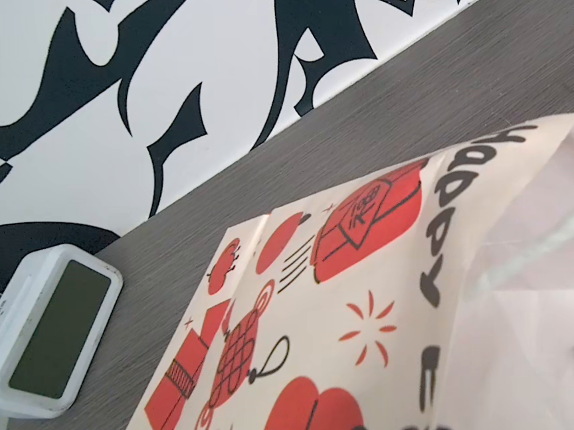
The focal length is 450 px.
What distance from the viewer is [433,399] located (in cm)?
8.3

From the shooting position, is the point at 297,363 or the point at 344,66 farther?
the point at 344,66

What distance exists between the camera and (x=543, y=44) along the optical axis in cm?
39.4

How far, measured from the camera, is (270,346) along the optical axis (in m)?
0.165

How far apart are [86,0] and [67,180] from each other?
0.624ft

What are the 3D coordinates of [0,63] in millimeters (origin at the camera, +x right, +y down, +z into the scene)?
(-244, -130, 496)

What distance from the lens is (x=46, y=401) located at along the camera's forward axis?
18.32 inches

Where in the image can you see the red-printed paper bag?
[320,306]

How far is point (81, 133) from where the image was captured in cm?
55.0

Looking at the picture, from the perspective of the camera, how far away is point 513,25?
0.433 m

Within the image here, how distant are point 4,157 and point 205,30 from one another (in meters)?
0.233

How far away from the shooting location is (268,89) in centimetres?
55.2

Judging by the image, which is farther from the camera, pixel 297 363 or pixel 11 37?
pixel 11 37

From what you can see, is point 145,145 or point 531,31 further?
point 145,145

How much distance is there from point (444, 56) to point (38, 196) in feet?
1.535

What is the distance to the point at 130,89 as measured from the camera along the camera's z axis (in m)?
0.530

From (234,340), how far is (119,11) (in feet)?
1.261

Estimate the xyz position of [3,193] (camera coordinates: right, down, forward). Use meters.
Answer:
(-0.279, -0.023, 0.577)
